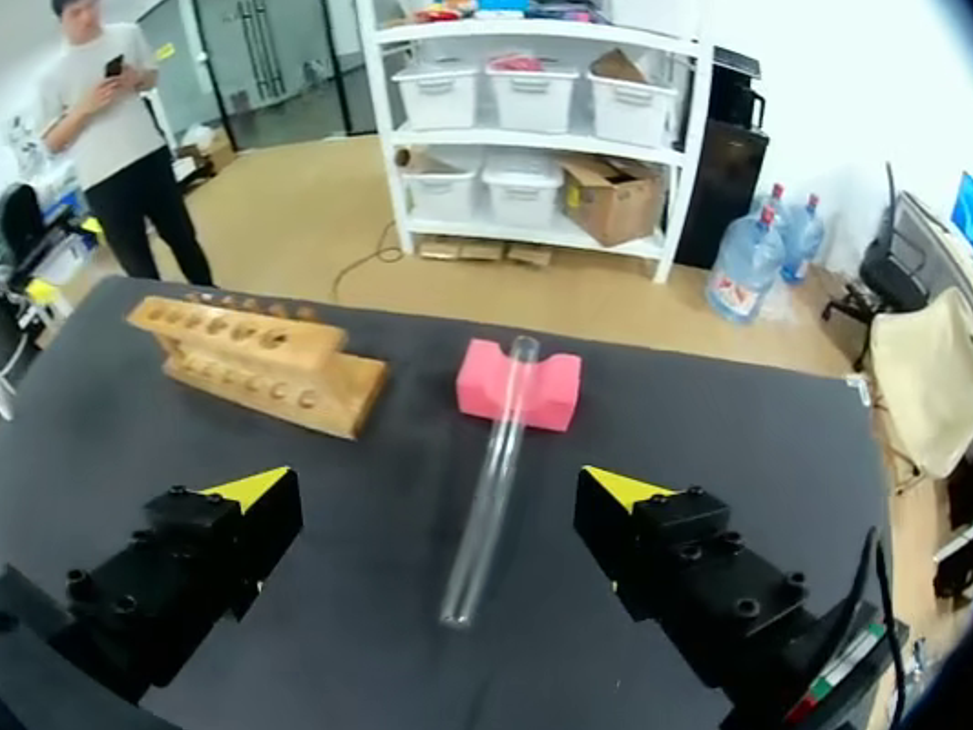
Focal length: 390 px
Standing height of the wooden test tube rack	8.7 cm
